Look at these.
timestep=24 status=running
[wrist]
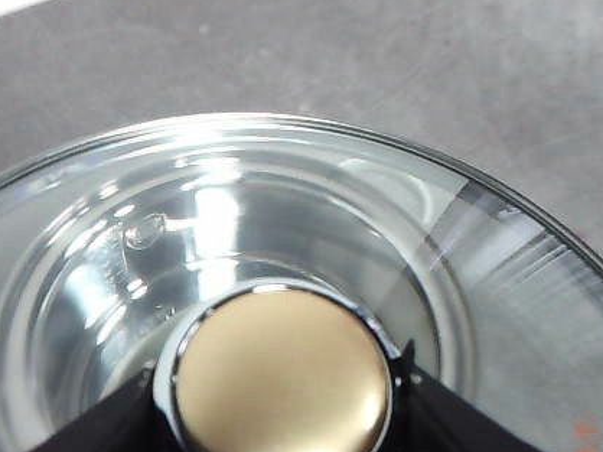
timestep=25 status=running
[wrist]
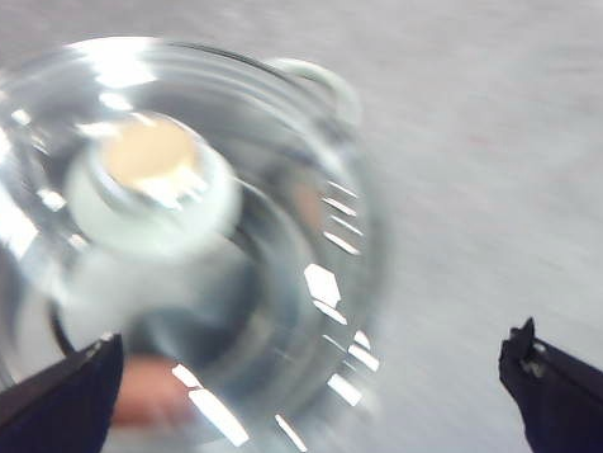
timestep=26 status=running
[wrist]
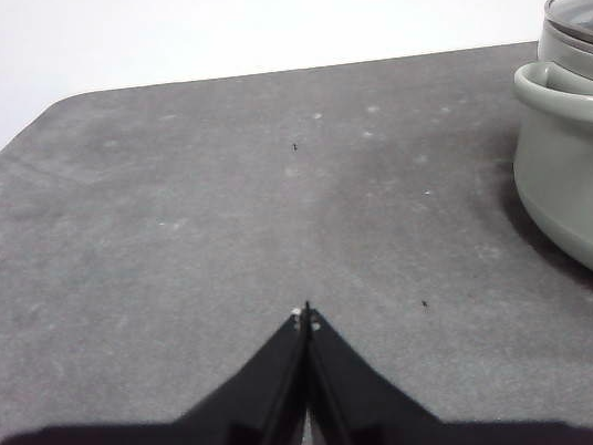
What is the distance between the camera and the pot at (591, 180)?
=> 26.8 cm
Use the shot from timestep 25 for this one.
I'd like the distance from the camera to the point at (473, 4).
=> 63.8 cm
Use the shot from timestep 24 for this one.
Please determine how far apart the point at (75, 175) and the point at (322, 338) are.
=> 11.6 cm
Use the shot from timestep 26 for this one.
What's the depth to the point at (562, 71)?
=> 27.0 cm
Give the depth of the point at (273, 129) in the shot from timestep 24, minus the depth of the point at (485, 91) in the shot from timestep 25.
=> -36.7 cm
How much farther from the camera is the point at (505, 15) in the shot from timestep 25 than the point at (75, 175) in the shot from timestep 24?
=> 44.1 cm
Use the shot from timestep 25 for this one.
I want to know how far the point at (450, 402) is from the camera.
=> 10.2 cm
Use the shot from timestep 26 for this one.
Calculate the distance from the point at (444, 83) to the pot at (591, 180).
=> 39.5 cm
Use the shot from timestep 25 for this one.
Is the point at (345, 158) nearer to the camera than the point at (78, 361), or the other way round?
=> the point at (78, 361)
